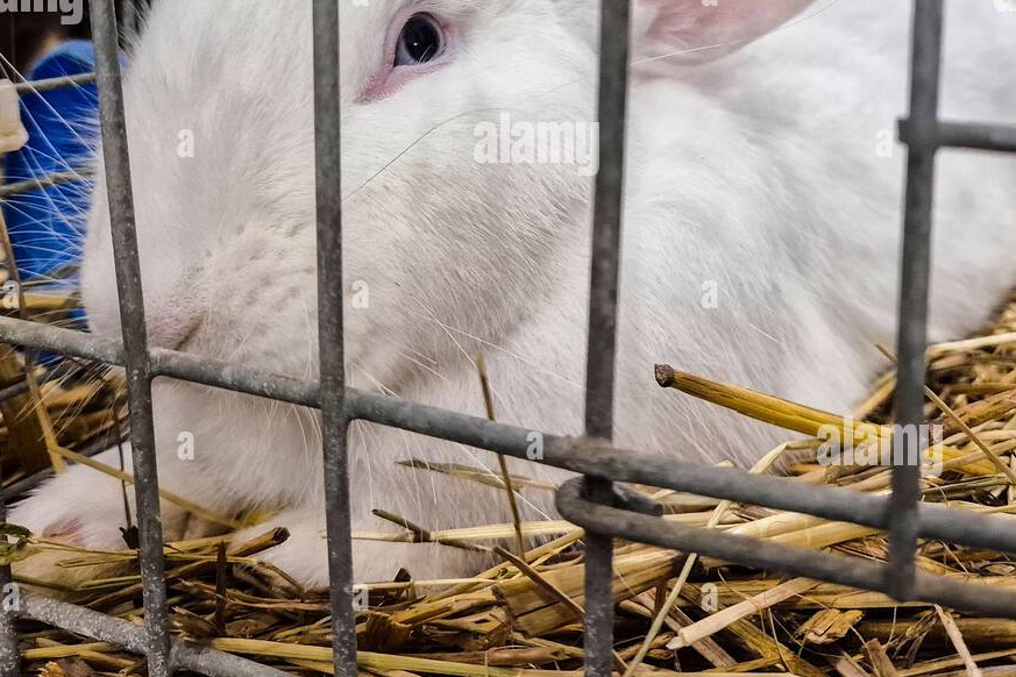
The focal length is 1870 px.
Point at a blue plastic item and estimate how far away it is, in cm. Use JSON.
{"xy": [52, 158], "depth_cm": 61.5}
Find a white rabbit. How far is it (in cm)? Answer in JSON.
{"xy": [514, 222], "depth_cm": 51.4}
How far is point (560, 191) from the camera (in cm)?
52.3
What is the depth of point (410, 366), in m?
0.509
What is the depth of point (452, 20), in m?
0.528
